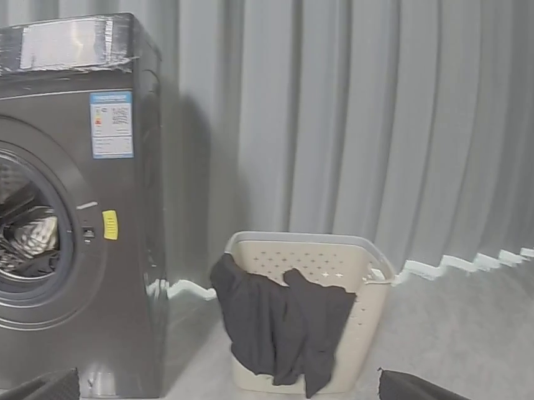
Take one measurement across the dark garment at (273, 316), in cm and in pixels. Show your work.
Actual span: about 23.2 cm
Edge pixels: (253, 371), (291, 269)
Span in pixels = sqrt((291 - 253)^2 + (371 - 269)^2) = 109 px
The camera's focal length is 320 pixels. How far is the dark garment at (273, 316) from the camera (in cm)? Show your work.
Distance from the camera = focal length * actual span / span in pixels = 320 * 23.2 / 109 = 68.1 cm
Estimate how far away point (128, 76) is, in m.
0.491
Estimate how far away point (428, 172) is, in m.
1.212
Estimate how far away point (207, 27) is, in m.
0.944
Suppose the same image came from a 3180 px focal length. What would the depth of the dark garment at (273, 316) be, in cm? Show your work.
Distance from the camera = focal length * actual span / span in pixels = 3180 * 23.2 / 109 = 676.8 cm
